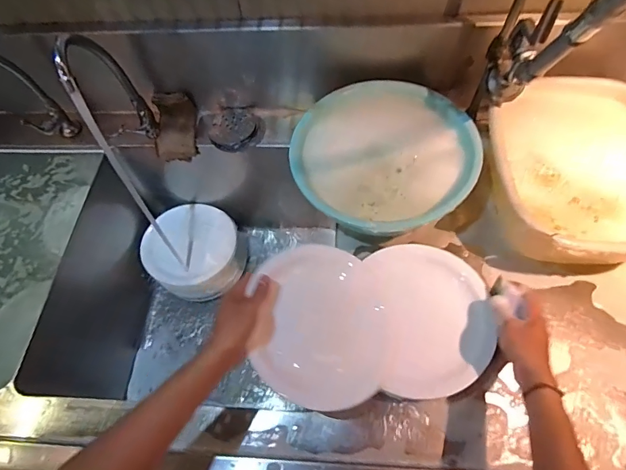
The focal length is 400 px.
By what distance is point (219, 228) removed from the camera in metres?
1.045

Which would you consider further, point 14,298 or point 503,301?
point 14,298

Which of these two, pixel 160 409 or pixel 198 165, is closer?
pixel 160 409

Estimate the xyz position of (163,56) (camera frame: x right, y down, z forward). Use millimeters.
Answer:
(-324, -387, 866)

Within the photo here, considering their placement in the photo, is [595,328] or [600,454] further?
[595,328]

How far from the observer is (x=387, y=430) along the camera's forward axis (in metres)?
0.582

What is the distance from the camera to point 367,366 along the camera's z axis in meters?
0.554

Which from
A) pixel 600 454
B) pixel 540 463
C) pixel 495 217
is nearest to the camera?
pixel 540 463

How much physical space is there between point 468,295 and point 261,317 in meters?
0.312

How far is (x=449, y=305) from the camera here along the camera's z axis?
597 millimetres

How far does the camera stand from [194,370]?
1.494 ft

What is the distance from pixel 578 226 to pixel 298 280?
1.438 feet

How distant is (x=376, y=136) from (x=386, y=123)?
30mm

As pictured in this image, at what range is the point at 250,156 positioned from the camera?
1.087 m

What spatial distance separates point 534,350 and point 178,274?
795 mm

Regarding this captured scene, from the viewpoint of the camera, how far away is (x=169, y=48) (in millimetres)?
857

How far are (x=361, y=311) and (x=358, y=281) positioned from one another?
0.042m

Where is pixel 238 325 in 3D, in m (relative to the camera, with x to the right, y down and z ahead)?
(-0.091, 0.112, 0.495)

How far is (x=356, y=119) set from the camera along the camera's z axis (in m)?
0.744

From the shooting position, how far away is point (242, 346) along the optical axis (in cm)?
49.6

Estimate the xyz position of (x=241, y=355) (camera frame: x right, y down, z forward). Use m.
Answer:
(-0.090, 0.150, 0.501)

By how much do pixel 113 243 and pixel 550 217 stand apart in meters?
0.880

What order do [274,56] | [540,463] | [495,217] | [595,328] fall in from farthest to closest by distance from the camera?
[274,56]
[495,217]
[595,328]
[540,463]
